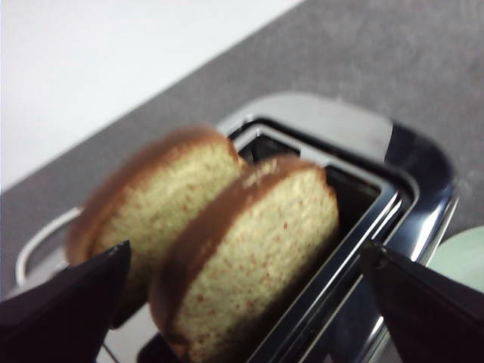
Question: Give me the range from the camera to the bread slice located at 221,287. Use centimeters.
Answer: 14.4 cm

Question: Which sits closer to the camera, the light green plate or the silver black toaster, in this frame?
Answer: the silver black toaster

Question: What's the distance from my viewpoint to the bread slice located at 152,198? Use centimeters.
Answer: 17.3 cm

